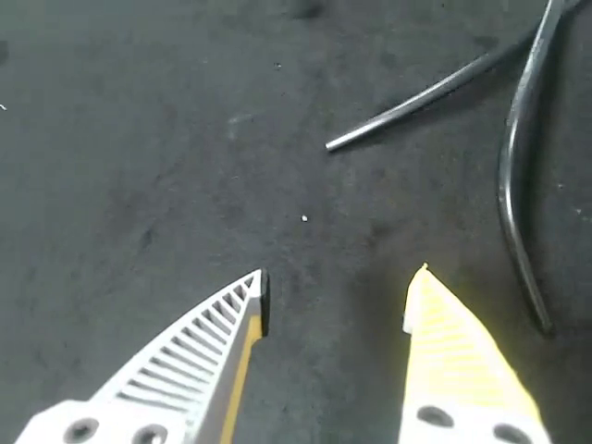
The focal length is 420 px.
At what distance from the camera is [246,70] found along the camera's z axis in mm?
192

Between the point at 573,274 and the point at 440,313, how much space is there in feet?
0.179

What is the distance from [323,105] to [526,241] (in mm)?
90

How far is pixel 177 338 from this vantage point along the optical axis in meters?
0.097

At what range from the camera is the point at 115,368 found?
0.586ft

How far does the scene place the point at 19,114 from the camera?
0.802ft

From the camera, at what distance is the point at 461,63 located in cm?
15.6

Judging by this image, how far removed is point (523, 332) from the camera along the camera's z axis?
0.421 feet

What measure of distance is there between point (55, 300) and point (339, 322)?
0.138 meters

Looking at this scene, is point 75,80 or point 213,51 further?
point 75,80

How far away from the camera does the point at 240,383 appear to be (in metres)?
0.100

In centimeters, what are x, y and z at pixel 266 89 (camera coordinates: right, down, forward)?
(-0.8, -5.6, 18.6)

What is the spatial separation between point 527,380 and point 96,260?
17.7 cm

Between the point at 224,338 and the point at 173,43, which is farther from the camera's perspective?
the point at 173,43

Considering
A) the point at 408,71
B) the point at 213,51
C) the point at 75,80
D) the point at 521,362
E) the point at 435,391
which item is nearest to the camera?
the point at 435,391

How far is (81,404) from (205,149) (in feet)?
0.429

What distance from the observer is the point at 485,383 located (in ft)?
0.268

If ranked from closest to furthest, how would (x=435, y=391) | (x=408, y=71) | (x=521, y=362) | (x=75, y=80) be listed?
(x=435, y=391)
(x=521, y=362)
(x=408, y=71)
(x=75, y=80)

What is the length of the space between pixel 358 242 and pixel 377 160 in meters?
0.032

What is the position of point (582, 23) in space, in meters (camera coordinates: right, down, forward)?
(0.102, -0.066, 0.143)

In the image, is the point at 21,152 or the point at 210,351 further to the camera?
the point at 21,152

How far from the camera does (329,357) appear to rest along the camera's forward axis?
147 millimetres

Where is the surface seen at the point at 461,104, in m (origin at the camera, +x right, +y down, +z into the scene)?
(0.063, -0.040, 0.152)
